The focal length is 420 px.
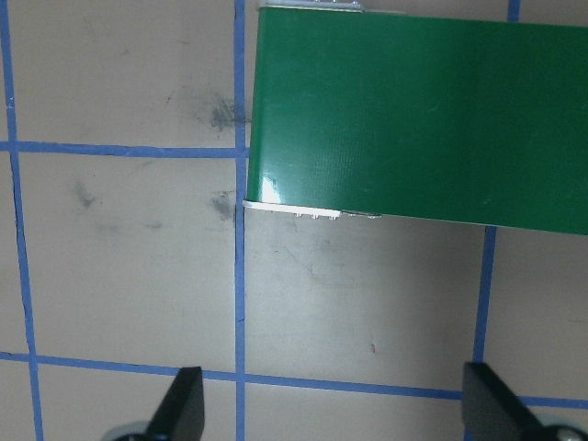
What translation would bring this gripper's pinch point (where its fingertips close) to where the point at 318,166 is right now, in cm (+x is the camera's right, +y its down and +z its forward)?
(0.4, -10.1, 17.8)

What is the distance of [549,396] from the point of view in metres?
0.421

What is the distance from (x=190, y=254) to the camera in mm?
438

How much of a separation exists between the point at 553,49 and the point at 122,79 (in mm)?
376

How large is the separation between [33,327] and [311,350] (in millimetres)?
312

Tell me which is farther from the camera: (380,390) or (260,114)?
(380,390)

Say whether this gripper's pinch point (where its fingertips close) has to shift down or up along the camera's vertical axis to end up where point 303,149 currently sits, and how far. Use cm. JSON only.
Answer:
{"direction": "up", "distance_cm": 11.5}

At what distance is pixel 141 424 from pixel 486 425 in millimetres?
454

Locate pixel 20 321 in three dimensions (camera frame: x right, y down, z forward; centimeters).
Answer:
(-31.0, 11.3, 47.3)

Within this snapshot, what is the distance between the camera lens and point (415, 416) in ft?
1.445

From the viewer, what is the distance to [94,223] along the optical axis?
1.458 ft

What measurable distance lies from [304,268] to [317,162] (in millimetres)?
131

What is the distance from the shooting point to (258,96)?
33.7 cm

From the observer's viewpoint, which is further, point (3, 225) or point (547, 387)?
point (3, 225)

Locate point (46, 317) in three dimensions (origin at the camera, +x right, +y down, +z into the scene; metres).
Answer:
(-0.278, 0.108, 0.469)

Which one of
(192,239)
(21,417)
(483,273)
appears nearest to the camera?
(483,273)

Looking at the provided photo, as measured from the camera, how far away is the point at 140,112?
1.378 feet

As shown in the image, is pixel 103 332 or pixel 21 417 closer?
pixel 103 332

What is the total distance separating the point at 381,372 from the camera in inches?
17.19

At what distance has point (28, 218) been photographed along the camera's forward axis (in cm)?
45.2

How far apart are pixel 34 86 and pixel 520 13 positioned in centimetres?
46.6

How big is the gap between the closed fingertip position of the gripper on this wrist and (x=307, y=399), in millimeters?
319

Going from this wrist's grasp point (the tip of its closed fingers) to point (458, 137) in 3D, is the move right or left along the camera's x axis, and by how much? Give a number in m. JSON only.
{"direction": "right", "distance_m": 0.111}

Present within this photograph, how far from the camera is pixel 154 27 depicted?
40.5 centimetres

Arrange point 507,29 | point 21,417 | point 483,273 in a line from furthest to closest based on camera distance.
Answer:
point 21,417 → point 483,273 → point 507,29

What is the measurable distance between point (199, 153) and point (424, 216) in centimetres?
22.3

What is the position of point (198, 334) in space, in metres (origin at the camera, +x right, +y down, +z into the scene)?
(-0.105, 0.122, 0.452)
